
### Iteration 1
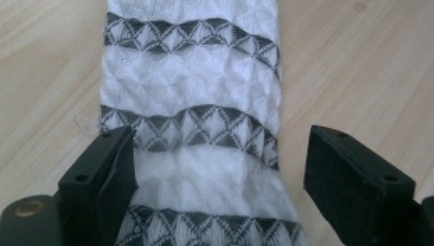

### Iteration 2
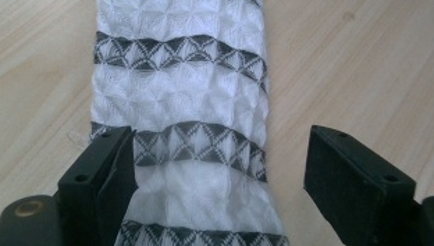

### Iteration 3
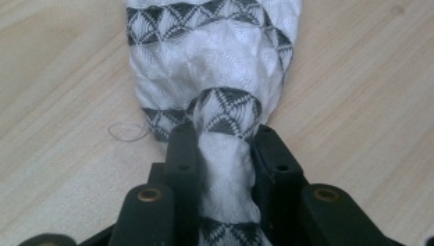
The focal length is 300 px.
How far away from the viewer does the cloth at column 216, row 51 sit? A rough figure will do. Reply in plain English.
About 3 in.
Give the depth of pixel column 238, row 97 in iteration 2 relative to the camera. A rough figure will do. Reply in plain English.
4 in from the camera.
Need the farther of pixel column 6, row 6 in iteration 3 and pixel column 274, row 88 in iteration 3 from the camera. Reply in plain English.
Pixel column 6, row 6 in iteration 3 sits farther back.
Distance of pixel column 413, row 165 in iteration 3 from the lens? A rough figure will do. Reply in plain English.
5 in.
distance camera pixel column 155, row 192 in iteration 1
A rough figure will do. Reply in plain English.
Around 4 in.
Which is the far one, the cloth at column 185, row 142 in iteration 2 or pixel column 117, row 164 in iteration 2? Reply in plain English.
The farther one is the cloth at column 185, row 142 in iteration 2.
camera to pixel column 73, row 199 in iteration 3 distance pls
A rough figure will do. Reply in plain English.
4 in or so.
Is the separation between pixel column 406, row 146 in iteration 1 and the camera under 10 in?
Yes.
